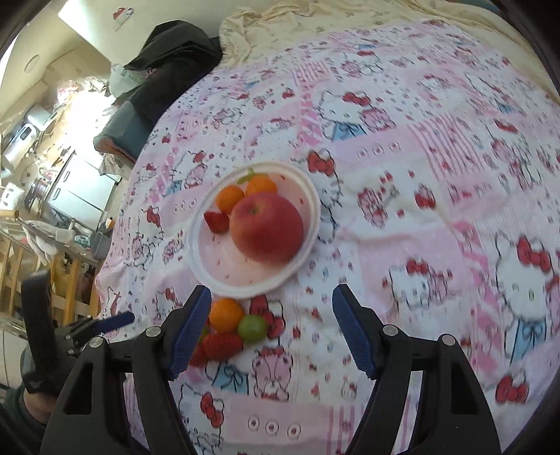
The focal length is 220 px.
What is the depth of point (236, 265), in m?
0.29
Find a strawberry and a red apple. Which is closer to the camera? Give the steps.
Strawberry: at (217, 222), depth ≈ 30.0 cm
Red apple: at (265, 228), depth ≈ 21.7 cm
Comparison: 21.7 < 30.0
Closer: red apple
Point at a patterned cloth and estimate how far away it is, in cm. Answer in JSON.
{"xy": [437, 209], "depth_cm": 18.2}
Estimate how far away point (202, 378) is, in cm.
21.1
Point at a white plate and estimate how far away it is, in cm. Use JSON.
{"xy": [209, 276], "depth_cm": 27.8}
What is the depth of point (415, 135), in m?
0.22
